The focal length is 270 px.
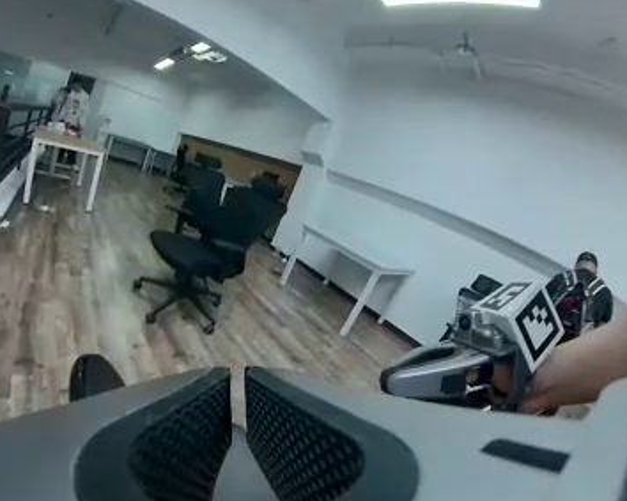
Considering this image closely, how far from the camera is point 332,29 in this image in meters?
2.87

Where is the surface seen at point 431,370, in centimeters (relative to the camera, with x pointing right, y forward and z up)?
(10.9, 23.3, -10.6)

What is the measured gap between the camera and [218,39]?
1.97m

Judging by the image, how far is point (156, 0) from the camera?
1405 millimetres

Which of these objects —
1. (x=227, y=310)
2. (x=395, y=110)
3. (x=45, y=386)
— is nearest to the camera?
(x=45, y=386)

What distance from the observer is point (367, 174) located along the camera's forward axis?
11.053 ft

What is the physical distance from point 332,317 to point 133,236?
7.259 ft

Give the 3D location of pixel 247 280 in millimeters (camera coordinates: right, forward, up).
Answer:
(-663, 2641, -312)

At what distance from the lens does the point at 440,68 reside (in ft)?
9.17

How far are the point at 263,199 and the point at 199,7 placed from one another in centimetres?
188.3

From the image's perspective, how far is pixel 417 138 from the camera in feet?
9.86

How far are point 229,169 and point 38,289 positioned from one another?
4.39m

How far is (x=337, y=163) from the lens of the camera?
11.855 ft

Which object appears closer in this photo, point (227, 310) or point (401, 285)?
point (227, 310)

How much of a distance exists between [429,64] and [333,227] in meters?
2.38

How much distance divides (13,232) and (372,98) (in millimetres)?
4179

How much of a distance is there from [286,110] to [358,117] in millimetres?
1464

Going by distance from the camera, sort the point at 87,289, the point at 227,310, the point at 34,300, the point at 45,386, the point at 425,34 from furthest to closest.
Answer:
1. the point at 425,34
2. the point at 227,310
3. the point at 87,289
4. the point at 34,300
5. the point at 45,386

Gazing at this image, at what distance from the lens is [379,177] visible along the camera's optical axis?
3.28 m

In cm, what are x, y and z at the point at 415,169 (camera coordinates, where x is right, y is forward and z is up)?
(118.6, 302.6, 90.6)

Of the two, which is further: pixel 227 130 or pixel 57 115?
pixel 227 130

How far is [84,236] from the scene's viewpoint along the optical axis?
176.4cm

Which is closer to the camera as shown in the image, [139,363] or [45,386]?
[45,386]
